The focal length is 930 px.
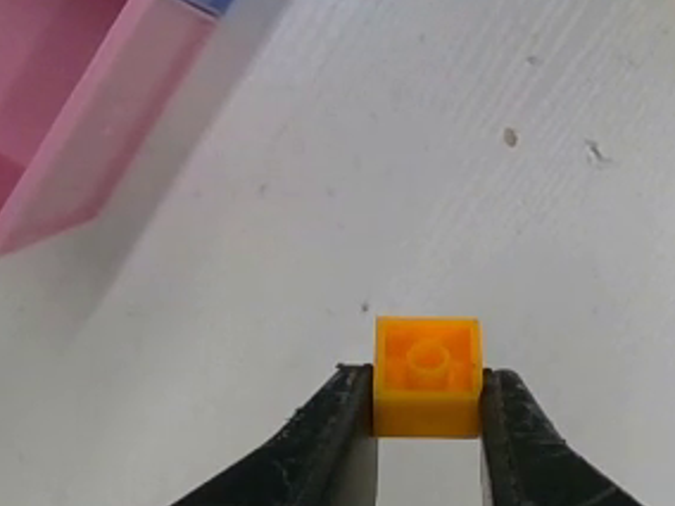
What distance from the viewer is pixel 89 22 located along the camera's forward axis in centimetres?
28.9

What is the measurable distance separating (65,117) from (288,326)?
107 millimetres

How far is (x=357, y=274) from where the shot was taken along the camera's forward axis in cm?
29.7

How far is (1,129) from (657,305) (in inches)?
8.29

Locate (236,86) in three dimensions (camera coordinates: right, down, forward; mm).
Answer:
(-30, -50, 292)

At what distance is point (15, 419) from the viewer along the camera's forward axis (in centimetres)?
31.1

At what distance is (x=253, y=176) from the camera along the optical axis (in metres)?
0.295

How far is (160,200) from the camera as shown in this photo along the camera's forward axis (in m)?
0.298

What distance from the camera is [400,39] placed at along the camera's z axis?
0.286m

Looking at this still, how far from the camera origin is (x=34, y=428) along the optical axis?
0.311 metres

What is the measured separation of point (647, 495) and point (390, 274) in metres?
0.115

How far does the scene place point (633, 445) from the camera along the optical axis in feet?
0.979

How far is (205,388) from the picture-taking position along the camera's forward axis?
1.002 ft

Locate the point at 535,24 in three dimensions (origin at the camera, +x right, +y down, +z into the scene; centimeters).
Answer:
(6.1, -7.0, 28.2)

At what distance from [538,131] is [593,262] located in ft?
0.149

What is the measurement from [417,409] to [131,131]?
0.555 feet

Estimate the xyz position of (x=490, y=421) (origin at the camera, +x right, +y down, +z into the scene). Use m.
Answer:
(0.020, 0.022, 0.121)

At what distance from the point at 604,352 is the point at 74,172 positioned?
16.9 cm
